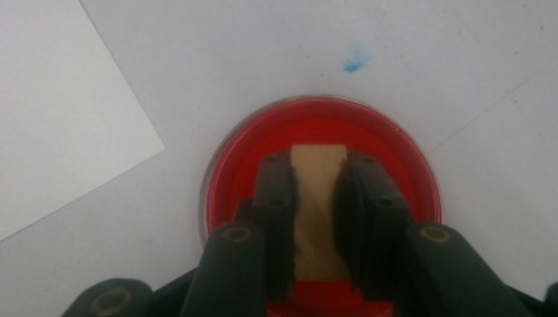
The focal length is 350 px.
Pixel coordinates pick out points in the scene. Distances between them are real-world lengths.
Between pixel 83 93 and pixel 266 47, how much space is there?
2.77 inches

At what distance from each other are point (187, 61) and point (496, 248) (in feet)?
0.445

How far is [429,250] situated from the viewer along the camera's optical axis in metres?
0.065

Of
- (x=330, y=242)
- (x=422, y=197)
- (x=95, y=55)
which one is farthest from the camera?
(x=95, y=55)

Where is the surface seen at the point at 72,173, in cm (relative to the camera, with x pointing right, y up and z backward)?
(-7.2, -0.5, -12.2)

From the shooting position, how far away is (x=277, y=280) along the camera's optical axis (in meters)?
0.077

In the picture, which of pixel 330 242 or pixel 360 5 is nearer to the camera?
pixel 330 242

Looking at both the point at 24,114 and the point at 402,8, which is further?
the point at 402,8

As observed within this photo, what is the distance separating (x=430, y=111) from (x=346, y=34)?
4.6 centimetres

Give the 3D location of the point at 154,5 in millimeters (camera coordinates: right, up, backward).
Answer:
(-50, 61, -142)

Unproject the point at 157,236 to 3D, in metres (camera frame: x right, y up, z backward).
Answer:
(-0.041, -0.027, -0.119)

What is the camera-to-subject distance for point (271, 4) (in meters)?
0.145

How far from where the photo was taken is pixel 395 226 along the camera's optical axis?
73mm

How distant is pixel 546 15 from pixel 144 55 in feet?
0.568

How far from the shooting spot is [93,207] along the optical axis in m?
0.120

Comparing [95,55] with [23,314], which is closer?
[23,314]

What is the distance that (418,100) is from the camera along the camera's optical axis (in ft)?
0.454

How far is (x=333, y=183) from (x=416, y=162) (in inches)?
1.49

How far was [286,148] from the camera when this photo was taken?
117mm

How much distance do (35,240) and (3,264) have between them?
0.012m

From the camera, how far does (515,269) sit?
123 mm

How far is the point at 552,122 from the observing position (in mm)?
140

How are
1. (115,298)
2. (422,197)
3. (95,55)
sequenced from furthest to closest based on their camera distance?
(95,55), (422,197), (115,298)
